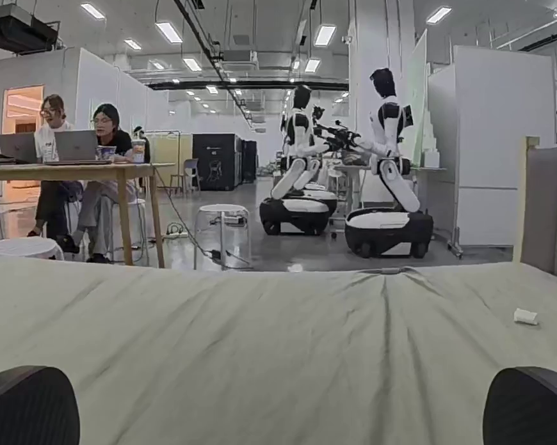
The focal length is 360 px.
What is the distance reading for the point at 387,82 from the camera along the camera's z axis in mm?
2744

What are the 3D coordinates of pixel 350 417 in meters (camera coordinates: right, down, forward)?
(0.081, 0.224, 0.377)

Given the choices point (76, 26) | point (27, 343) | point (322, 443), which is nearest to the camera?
point (322, 443)

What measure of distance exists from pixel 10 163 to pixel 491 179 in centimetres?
350.7

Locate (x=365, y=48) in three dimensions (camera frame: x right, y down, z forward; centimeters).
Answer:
(142.3, -283.4, 538.6)

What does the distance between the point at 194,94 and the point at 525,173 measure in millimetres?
8592

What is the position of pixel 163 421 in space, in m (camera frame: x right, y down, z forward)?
(-0.128, 0.225, 0.361)

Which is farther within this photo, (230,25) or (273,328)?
(230,25)

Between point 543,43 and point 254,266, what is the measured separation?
26.404 feet

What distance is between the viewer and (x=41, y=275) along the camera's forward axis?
0.812 m

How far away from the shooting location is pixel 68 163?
192.3 cm

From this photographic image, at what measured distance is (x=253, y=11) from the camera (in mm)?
8034

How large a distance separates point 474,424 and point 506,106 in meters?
3.054

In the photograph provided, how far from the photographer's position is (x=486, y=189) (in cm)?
272.3

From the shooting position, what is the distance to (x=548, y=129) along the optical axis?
2540 millimetres

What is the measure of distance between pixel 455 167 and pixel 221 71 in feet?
22.863

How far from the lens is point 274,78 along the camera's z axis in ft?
27.467

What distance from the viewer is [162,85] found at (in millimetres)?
8283

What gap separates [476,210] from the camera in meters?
2.764

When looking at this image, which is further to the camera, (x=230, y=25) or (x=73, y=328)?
(x=230, y=25)

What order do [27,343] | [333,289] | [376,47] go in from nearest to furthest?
[27,343]
[333,289]
[376,47]

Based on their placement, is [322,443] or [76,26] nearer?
[322,443]

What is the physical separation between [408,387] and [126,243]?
1.618m
